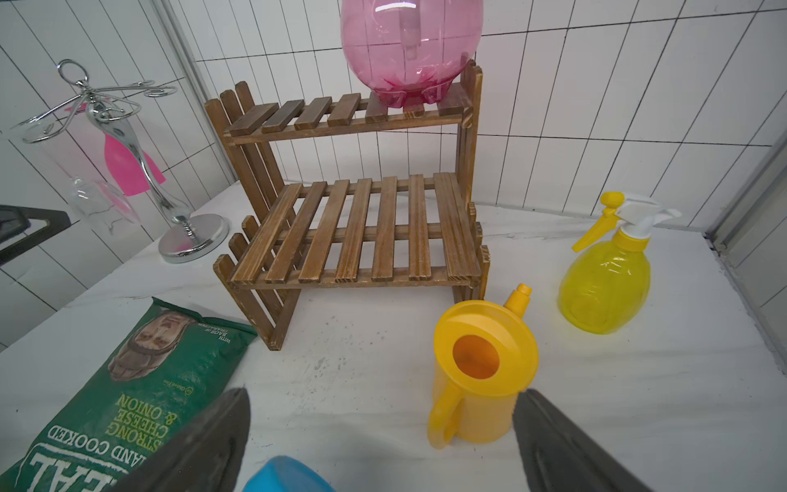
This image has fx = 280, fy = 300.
Operator: Viewed from the camera, which direction does the yellow watering can at [485, 342] move if it trades places with the small yellow spray bottle at [605, 285]: left or right?
Robot: right
Operator: Filling the blank in 'the small yellow spray bottle at [605, 285] is to the ___ of the yellow watering can at [485, 342]', which word makes it true, right or left?
Robot: right
